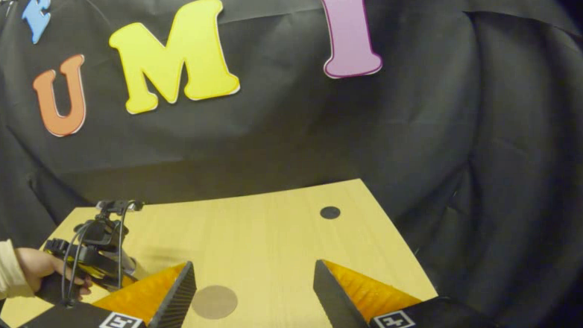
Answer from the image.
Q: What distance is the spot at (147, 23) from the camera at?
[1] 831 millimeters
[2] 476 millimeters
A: [2]
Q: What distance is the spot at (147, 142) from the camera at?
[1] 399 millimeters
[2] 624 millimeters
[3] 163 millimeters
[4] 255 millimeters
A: [2]
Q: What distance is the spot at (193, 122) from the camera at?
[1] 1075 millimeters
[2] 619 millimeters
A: [2]
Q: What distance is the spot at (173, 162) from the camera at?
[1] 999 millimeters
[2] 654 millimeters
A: [2]
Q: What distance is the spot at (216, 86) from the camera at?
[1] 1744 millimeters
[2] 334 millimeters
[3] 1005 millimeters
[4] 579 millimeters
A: [4]
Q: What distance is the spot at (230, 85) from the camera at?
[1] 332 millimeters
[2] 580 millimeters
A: [2]
